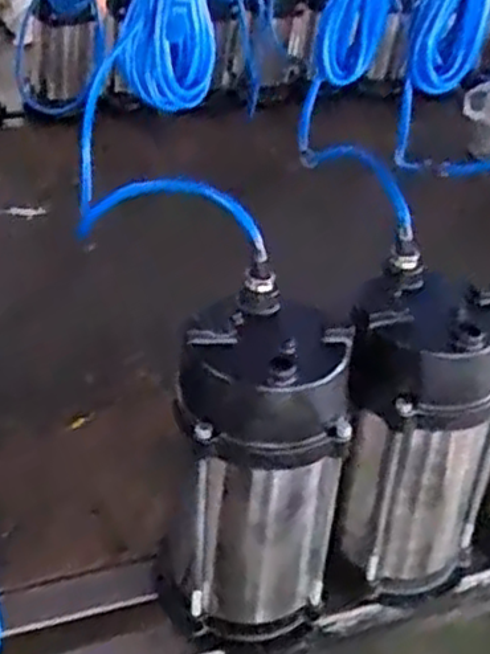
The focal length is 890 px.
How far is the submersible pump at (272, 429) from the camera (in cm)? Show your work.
Endpoints: (265, 263), (255, 640)
Physical span ≈ 28.5 cm
Span in pixels = √((265 - 255)² + (640 - 263)²) = 377 px
Distance from the camera = focal length × physical span / span in pixels = 890 × 28.5 / 377 = 67.3 cm
